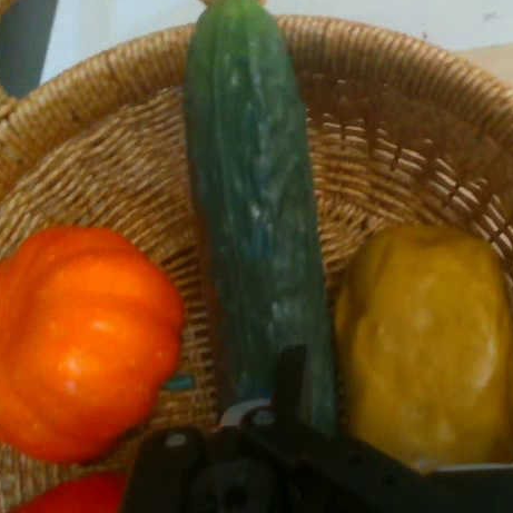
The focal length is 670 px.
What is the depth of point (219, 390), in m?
0.212
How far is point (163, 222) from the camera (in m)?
0.277
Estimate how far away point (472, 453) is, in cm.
19.5
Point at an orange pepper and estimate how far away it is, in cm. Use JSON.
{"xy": [68, 335], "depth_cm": 20.5}
